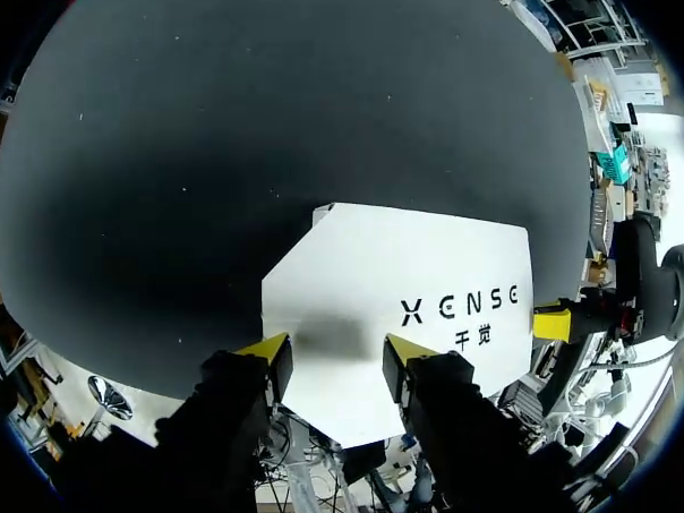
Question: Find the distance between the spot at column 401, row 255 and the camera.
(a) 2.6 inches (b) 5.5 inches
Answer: (b) 5.5 inches

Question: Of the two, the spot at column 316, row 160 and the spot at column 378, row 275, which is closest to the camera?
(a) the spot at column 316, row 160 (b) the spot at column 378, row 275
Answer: (b) the spot at column 378, row 275

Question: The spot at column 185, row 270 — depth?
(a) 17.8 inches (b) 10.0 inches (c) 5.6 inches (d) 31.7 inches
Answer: (c) 5.6 inches

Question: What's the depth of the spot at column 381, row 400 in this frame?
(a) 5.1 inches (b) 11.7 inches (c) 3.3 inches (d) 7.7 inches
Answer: (a) 5.1 inches

